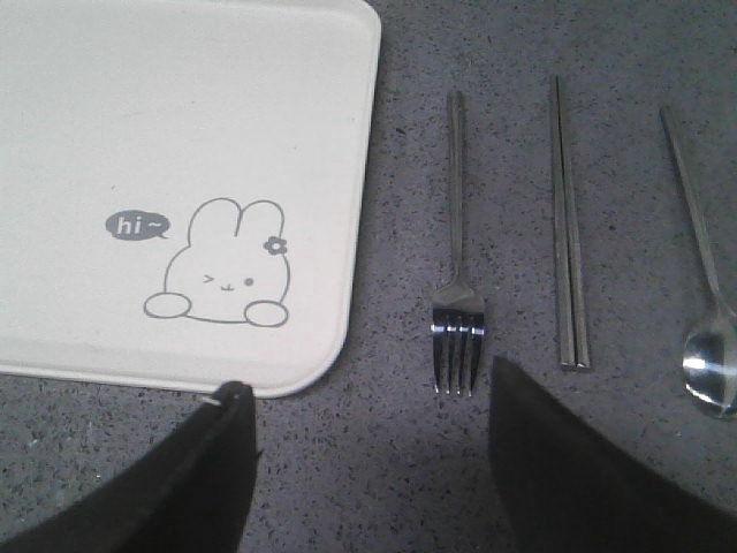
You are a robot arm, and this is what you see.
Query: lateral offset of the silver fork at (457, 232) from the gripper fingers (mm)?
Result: Approximately 43 millimetres to the right.
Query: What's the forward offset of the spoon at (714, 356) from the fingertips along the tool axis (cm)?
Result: 13.1 centimetres more.
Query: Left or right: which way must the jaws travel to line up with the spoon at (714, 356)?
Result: Right.
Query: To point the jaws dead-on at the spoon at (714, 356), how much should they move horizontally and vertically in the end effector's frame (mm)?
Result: Go 154 millimetres to the right and 60 millimetres down.
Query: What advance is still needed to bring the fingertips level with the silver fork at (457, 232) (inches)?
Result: Approx. 7.0 inches.
